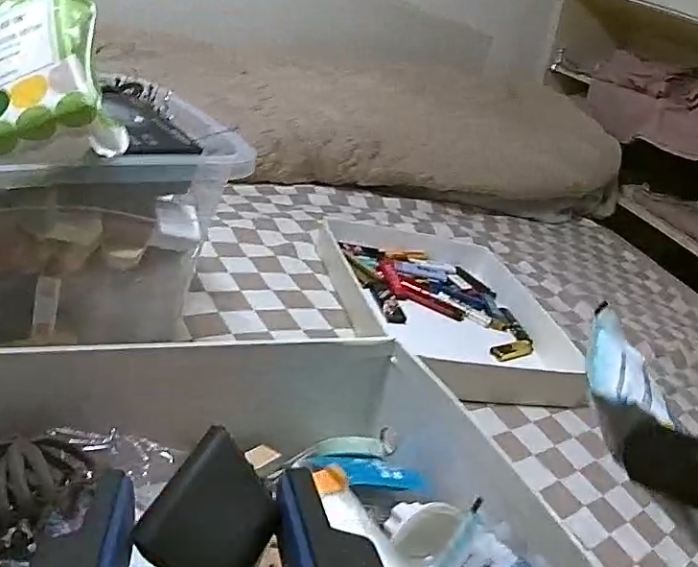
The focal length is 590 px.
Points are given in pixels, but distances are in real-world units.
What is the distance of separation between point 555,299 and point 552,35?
3.398 feet

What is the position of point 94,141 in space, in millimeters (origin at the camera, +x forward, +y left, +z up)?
(318, 146, 87)

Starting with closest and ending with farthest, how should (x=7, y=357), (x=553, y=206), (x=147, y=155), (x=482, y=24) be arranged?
(x=7, y=357) → (x=147, y=155) → (x=553, y=206) → (x=482, y=24)

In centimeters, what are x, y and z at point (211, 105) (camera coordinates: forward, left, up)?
(91.9, 21.4, 29.6)

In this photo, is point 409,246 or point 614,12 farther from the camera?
point 614,12

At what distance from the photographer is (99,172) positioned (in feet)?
1.129

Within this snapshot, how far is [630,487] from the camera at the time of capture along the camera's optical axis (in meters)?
0.536

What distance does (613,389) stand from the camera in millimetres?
157

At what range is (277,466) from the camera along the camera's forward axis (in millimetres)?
375

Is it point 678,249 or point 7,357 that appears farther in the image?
point 678,249

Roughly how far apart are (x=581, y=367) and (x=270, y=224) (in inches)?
17.93

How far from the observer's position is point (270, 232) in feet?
2.627

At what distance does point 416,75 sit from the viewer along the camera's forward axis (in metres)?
1.222

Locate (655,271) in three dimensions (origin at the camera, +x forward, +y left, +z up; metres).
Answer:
(1.216, -0.708, 0.040)

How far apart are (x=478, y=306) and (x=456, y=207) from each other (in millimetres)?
439

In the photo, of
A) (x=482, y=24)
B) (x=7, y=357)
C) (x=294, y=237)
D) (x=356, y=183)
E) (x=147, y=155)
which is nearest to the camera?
(x=7, y=357)

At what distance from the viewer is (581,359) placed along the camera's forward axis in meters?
0.654

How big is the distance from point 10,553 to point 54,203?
0.753 ft

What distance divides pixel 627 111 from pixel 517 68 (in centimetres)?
35.7

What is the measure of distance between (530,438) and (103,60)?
0.846 metres

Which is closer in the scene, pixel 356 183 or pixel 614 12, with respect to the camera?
pixel 356 183

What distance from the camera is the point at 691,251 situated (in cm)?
132.3

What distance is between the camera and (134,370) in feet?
1.036
